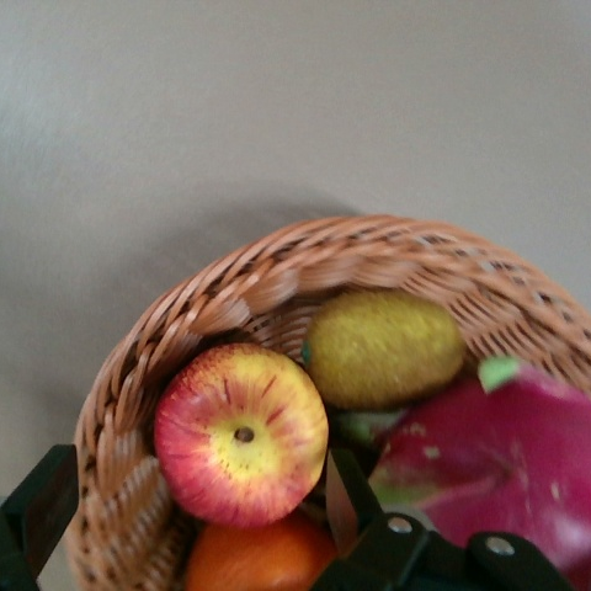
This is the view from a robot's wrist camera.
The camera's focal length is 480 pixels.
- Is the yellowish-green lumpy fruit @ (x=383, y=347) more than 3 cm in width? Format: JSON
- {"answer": true}
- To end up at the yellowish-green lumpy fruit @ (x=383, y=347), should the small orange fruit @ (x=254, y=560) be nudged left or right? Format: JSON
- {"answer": "right"}
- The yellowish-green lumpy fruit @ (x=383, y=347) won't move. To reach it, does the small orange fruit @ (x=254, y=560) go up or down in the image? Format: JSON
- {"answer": "up"}
